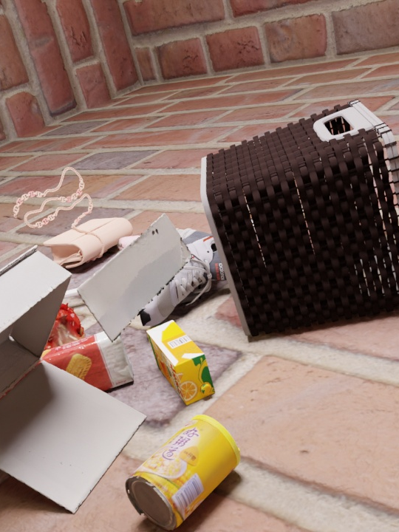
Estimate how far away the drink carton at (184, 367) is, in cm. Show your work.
Edge pixels: (165, 322), (198, 401)
Real size ~ 11.0 cm
Size in pixels = sqrt((198 - 165)**2 + (401 - 322)**2) = 86 px
Focal length ~ 680 px
Distance = focal length * real size / size in pixels = 680 * 11.0 / 86 = 87.0 cm
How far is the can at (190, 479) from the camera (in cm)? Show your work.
Edge pixels: (140, 514), (226, 428)
Real size ~ 12.0 cm
Size in pixels = sqrt((226 - 140)**2 + (514 - 428)**2) = 122 px
Distance = focal length * real size / size in pixels = 680 * 12.0 / 122 = 66.9 cm
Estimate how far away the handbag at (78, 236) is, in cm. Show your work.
Edge pixels: (33, 190), (97, 258)
Real size ~ 18.7 cm
Size in pixels = sqrt((97 - 33)**2 + (258 - 190)**2) = 93 px
Distance = focal length * real size / size in pixels = 680 * 18.7 / 93 = 136.7 cm
